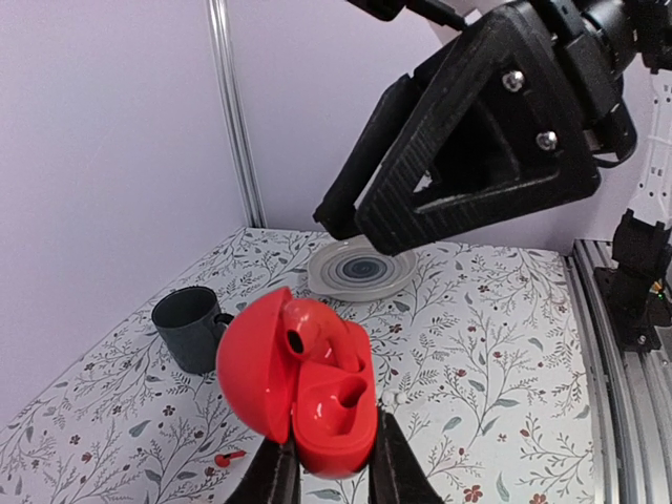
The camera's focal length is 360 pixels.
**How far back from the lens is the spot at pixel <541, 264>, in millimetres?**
~552 millimetres.

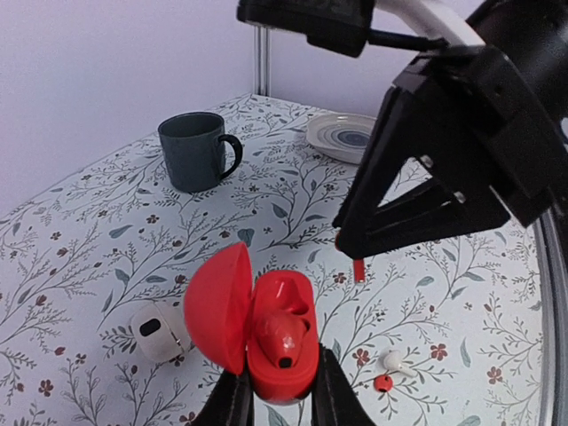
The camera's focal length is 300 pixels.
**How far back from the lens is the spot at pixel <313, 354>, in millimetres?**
~78 millimetres.

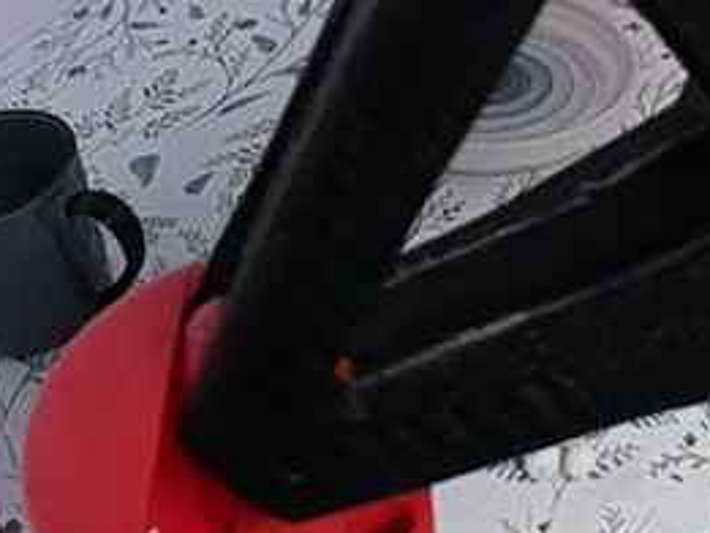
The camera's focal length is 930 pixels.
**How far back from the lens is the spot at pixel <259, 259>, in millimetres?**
~74 millimetres.

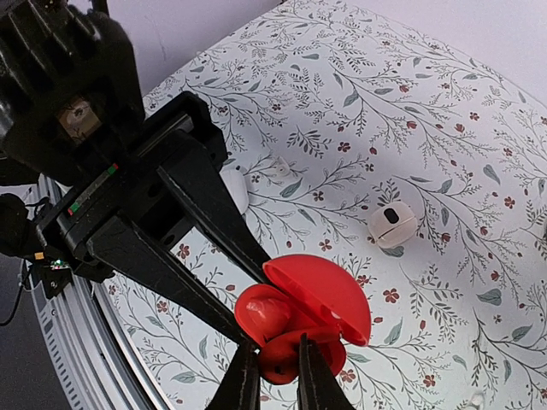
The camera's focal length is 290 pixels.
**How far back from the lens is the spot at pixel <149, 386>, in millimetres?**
~293 millimetres.

